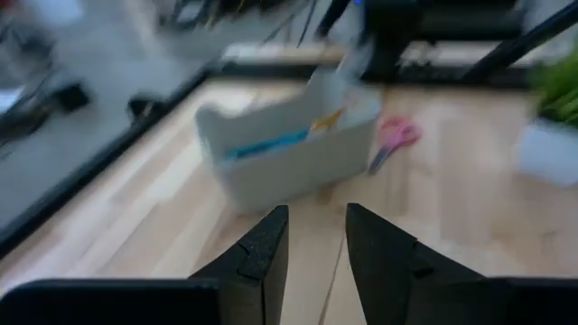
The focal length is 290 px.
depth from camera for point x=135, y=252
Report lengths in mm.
around 312 millimeters

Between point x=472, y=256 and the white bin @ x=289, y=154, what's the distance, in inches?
around 7.5 inches

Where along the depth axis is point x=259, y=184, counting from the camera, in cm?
around 30.1 centimeters

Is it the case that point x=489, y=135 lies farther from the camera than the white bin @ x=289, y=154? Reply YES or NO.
YES

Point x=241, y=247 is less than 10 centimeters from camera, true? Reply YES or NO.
YES

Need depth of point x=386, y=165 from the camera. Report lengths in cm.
around 36.3 centimeters

